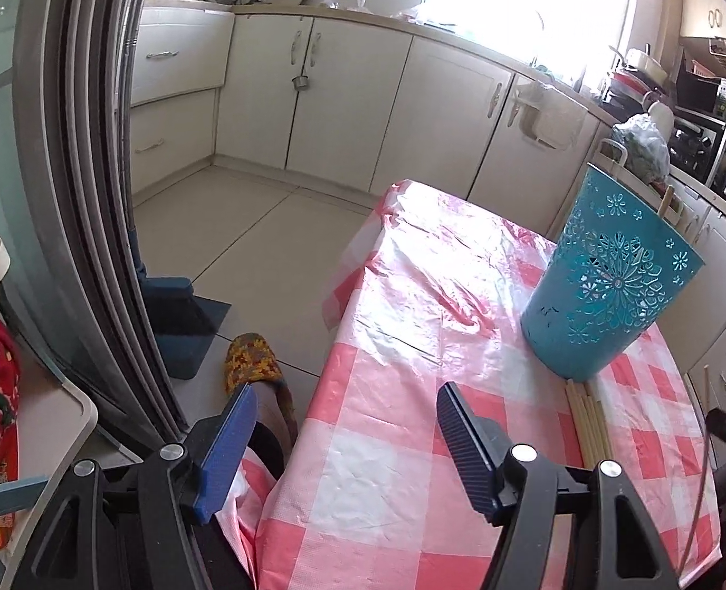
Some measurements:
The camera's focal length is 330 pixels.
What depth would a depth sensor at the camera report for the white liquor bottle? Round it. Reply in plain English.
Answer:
There isn't a white liquor bottle in this view.
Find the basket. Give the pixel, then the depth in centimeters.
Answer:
(611, 278), 18 cm
